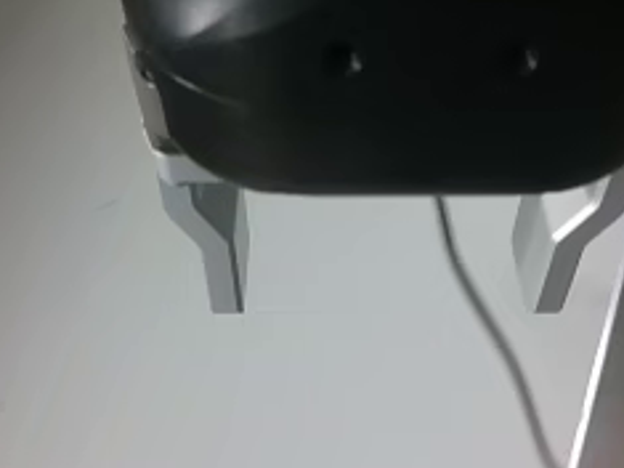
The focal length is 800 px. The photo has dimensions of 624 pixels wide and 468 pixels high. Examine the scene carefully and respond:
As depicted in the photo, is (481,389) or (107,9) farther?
(107,9)

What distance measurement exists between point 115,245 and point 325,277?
1.273 feet

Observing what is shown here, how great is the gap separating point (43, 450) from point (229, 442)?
295mm

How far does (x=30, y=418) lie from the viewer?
1.23 metres

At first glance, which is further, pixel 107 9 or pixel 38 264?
pixel 107 9

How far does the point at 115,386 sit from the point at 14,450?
175 mm

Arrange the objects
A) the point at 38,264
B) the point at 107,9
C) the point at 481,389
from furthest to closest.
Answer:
the point at 107,9
the point at 38,264
the point at 481,389

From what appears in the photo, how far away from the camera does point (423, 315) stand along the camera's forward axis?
1144 millimetres

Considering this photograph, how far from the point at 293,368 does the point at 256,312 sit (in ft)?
0.38

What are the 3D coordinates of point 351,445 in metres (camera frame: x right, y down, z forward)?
(0.053, 0.283, 1.070)

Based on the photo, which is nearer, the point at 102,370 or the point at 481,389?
the point at 481,389

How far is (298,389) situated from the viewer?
113.7 centimetres

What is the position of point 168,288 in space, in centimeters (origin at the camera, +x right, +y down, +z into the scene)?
(-23.1, 8.8, 129.8)

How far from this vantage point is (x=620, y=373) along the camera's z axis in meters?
0.37

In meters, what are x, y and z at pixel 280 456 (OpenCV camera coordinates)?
(-0.044, 0.303, 1.092)

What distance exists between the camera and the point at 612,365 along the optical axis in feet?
1.21

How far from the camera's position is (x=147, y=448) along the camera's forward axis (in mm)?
1153

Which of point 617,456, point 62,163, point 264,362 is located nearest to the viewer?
point 617,456

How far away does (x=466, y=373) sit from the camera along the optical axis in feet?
3.54

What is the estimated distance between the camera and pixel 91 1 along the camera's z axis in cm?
176.7

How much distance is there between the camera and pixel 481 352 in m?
1.09

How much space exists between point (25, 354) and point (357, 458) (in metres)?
0.58

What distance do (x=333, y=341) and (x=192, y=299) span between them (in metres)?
0.25
